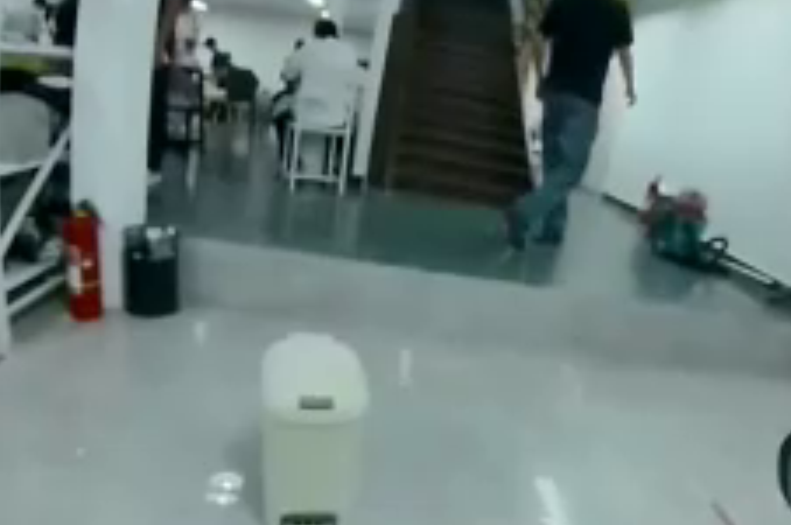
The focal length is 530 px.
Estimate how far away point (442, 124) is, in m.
4.410
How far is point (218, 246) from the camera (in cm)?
207.0
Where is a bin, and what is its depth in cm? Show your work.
Position in the image: (316, 432)
Opposite edges: (260, 435), (362, 435)
Span in pixels = 362 - 260 = 102 px
Real span ≈ 20.2 cm
Distance from the camera = focal length × real span / span in pixels = 530 × 20.2 / 102 = 105.0 cm
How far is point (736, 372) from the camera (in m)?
2.515
